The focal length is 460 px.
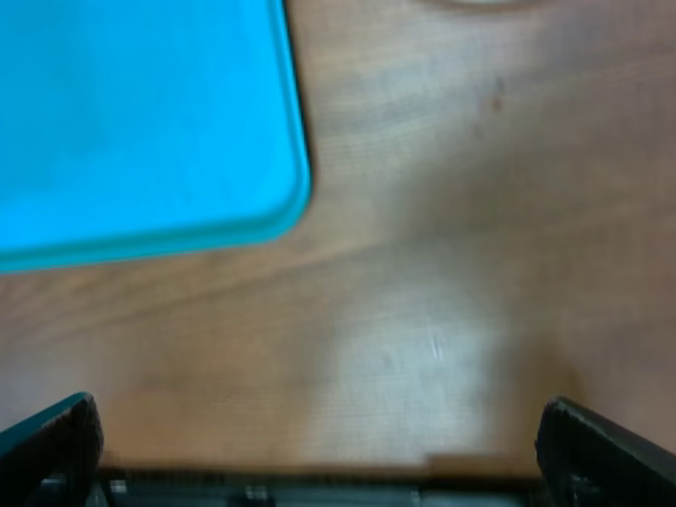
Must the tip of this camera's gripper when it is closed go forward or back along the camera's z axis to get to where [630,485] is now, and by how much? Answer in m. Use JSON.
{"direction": "back", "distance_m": 0.025}

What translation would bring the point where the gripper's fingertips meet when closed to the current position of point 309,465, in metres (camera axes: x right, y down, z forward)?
(-0.021, 0.150, 0.302)

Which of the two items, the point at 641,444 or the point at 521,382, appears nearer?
the point at 641,444

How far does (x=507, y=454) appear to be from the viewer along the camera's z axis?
13.77 inches

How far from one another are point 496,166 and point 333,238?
0.12 metres

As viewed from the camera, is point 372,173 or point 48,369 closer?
point 372,173

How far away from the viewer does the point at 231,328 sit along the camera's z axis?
1.228 feet

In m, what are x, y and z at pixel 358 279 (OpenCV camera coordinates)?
(0.015, 0.019, 0.339)

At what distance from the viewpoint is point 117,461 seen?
446mm

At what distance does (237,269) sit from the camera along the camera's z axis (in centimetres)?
35.8

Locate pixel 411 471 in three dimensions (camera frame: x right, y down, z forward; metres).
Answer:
(0.058, 0.171, 0.361)

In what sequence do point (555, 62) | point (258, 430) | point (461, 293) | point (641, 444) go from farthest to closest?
point (258, 430) > point (461, 293) > point (555, 62) > point (641, 444)

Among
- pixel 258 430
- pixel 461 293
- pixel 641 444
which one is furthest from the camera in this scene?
pixel 258 430

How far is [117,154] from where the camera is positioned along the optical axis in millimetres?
350

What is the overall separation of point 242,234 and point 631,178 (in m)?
0.26

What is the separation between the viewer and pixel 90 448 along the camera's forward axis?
0.295 feet

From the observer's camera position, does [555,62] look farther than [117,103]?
No

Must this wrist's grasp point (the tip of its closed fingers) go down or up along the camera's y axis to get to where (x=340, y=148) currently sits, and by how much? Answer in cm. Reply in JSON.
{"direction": "up", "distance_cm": 10.7}

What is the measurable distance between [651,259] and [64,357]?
485mm

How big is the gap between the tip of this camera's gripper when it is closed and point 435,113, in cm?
24.7

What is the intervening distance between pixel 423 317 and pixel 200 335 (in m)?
0.19

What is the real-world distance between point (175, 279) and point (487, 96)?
0.889ft

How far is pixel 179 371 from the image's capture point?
39.8 cm

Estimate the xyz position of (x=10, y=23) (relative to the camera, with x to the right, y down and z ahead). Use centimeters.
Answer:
(-25.3, -17.8, 33.8)

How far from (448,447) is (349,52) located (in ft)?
0.99

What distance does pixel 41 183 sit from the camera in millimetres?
373

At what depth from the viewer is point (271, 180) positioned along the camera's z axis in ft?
1.09
